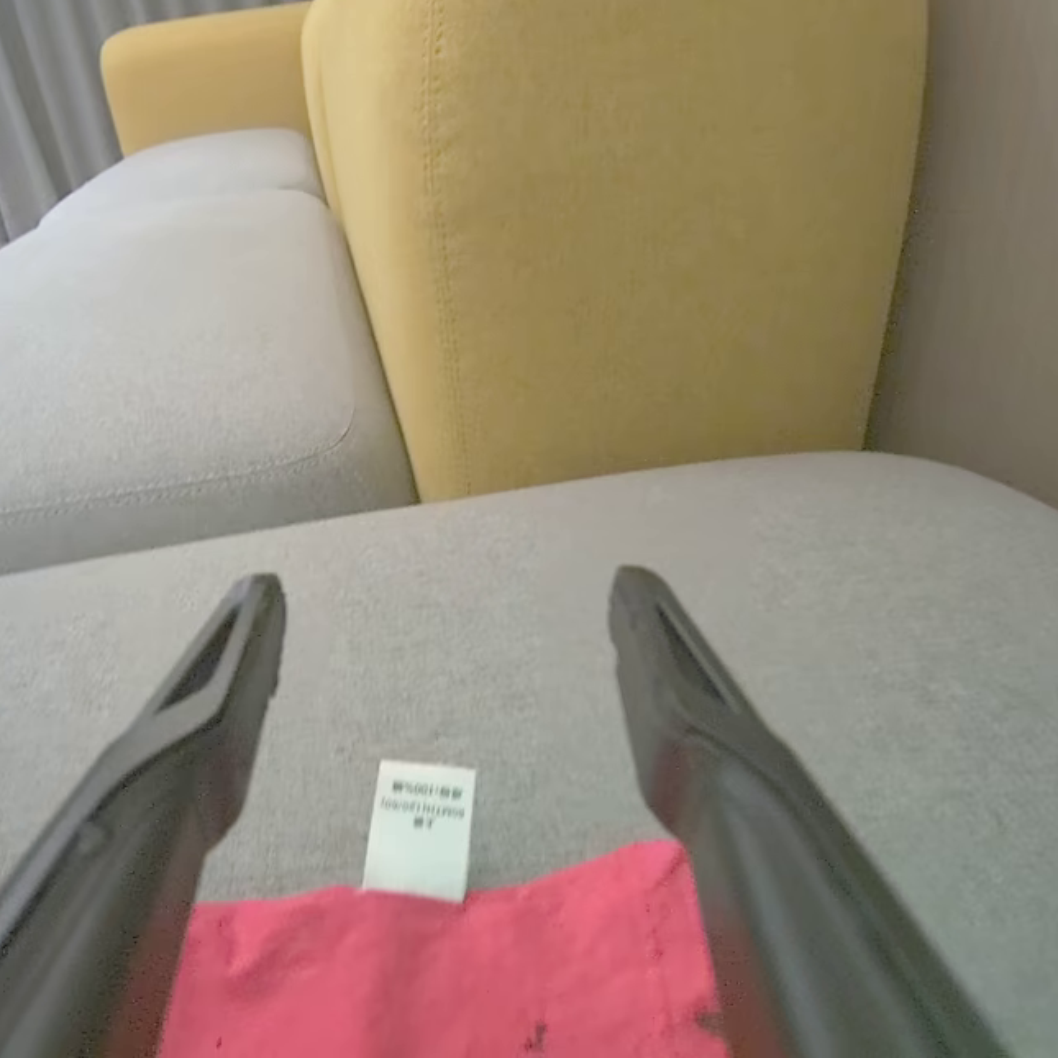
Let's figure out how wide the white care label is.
About 2.5 centimetres
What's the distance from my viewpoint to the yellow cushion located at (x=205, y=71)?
About 243.8 centimetres
